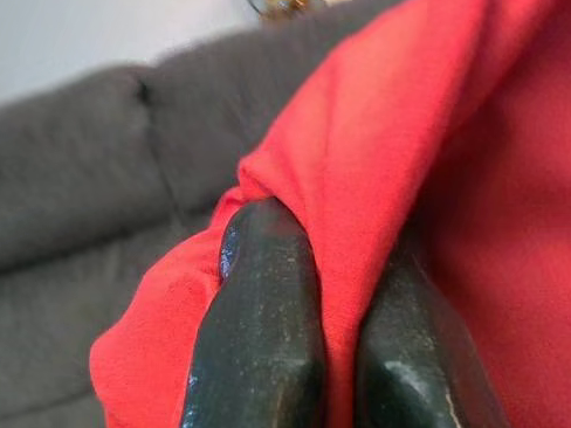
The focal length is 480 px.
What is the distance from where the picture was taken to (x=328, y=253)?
6.4 centimetres

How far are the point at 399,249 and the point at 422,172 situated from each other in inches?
0.47

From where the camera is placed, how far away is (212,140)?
0.570 m

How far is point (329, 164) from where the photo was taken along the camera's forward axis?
0.223ft

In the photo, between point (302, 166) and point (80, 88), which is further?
point (80, 88)

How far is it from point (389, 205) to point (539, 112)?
0.040m

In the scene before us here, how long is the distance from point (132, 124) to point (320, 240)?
57.0 centimetres

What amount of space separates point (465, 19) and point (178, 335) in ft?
0.253

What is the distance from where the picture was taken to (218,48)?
570mm

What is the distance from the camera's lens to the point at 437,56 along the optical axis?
6.3cm

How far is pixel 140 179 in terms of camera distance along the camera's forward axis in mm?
601

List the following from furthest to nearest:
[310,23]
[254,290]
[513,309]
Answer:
[310,23]
[513,309]
[254,290]

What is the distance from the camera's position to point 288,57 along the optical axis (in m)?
0.538

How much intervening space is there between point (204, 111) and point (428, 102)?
1.733ft

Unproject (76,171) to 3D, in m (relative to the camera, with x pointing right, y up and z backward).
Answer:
(-0.262, 0.054, -0.589)

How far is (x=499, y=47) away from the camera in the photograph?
6.6cm

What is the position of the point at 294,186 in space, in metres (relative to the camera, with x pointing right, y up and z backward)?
(0.001, 0.005, -0.077)

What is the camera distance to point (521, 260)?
0.275 ft

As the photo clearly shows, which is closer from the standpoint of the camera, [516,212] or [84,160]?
[516,212]

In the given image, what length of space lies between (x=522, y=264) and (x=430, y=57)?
42 millimetres

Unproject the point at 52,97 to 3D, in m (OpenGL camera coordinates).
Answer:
(-0.299, 0.150, -0.597)

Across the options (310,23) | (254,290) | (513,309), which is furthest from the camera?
(310,23)

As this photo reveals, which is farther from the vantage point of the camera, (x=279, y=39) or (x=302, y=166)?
(x=279, y=39)
